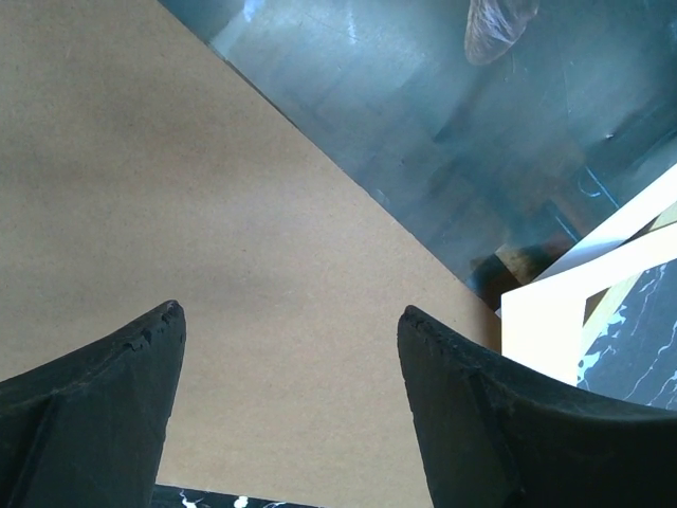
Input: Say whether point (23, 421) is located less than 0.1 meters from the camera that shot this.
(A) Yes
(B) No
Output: A
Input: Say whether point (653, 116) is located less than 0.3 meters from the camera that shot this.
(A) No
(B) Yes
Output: B
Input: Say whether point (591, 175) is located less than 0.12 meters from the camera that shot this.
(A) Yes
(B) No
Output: B
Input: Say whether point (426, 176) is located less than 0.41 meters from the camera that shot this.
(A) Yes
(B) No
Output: A
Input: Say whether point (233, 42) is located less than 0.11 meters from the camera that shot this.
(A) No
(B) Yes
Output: A
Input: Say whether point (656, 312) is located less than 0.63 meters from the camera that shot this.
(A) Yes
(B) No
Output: A
